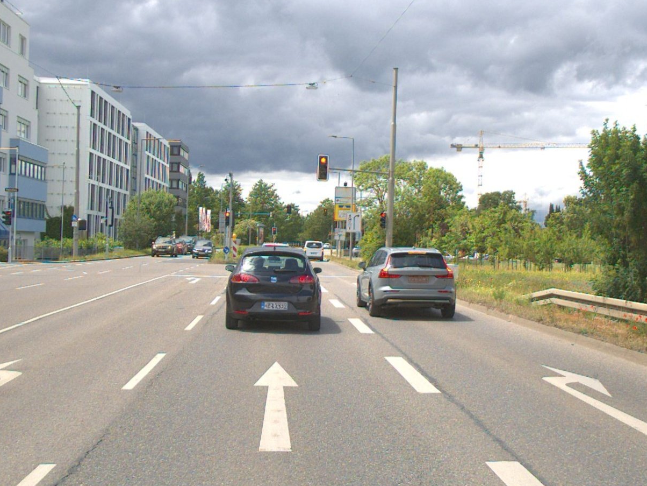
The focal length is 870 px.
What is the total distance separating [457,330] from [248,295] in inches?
158

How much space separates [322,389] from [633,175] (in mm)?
7756

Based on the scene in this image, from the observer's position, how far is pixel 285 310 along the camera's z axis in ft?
48.3

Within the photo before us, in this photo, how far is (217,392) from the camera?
9030mm

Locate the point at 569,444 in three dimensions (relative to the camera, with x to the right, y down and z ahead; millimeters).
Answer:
(1918, 1502, 6811)

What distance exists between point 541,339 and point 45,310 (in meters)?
10.6

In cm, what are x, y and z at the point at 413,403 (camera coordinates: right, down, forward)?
(88, 149, 848)

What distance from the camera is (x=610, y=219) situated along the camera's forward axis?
15209mm

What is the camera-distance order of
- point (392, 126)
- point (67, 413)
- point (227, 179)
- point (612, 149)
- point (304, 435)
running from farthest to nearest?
point (227, 179) → point (392, 126) → point (612, 149) → point (67, 413) → point (304, 435)

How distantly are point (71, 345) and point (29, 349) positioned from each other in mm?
721

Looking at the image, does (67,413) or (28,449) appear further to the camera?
(67,413)

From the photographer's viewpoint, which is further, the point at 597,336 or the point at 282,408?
the point at 597,336

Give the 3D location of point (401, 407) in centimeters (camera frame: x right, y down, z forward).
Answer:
(74, 149, 828)

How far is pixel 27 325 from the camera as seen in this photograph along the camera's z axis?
51.7 ft

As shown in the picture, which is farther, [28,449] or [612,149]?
[612,149]

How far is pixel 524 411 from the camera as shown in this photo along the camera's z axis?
814 centimetres

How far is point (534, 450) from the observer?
658 centimetres

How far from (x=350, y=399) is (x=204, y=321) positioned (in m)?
8.45

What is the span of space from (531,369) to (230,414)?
477cm

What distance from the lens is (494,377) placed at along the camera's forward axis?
1035 centimetres

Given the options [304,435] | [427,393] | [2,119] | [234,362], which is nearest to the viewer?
[304,435]

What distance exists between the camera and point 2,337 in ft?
45.1

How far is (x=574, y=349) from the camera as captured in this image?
1337cm
